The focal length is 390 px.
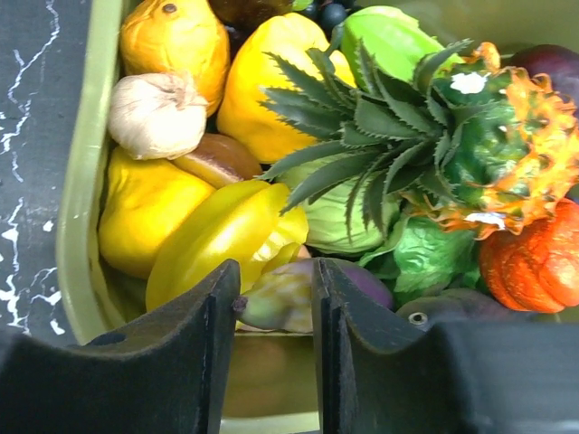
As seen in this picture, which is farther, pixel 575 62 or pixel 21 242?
pixel 575 62

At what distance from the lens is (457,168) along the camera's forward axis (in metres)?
0.194

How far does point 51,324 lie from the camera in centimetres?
26.1

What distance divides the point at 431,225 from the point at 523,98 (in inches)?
4.16

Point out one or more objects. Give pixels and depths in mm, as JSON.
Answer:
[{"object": "garlic bulb", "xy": [155, 113], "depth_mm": 184}, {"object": "pineapple", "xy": [492, 145], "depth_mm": 185}]

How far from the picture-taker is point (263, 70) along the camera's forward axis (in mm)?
209

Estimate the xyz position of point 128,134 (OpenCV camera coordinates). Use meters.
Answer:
(-0.075, -0.039, 0.184)

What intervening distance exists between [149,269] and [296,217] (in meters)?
0.085

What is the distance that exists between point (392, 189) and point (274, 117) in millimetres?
78

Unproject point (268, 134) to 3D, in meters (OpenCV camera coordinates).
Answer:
(-0.012, -0.048, 0.228)

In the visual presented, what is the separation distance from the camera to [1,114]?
0.252 meters

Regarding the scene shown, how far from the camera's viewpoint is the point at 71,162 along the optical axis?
0.402 ft

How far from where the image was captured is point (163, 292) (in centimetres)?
19.2

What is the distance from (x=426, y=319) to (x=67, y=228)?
0.622 feet

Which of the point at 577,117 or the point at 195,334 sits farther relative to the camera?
the point at 577,117

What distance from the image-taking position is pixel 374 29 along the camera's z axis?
24.5 cm

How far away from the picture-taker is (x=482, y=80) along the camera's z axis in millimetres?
196

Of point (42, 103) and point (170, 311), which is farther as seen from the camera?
point (42, 103)
